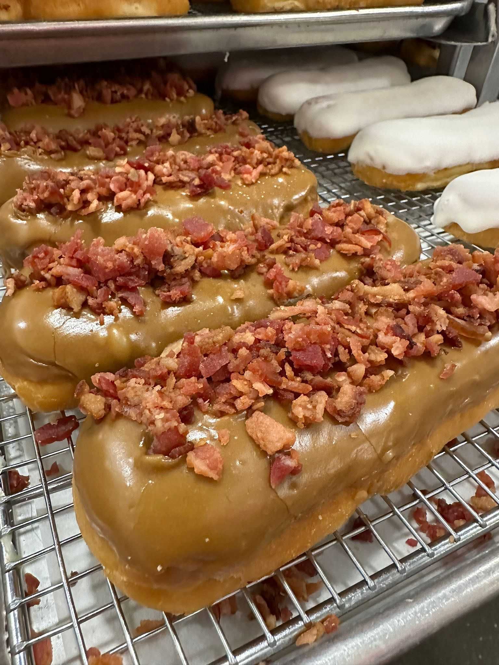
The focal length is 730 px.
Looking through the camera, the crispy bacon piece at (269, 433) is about 7.8 in away.
